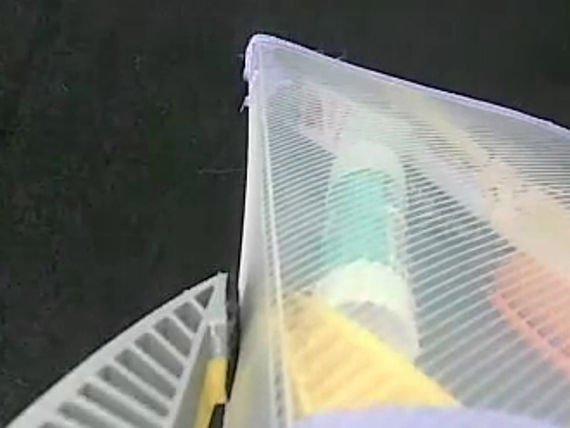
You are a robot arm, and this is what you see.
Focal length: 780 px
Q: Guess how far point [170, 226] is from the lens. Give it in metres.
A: roughly 0.279 metres
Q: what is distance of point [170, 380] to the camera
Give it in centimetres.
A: roughly 11.6 centimetres
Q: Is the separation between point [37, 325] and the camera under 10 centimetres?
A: no
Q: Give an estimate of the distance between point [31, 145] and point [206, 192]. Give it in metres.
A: roughly 0.062 metres
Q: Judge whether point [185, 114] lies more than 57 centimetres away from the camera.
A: no
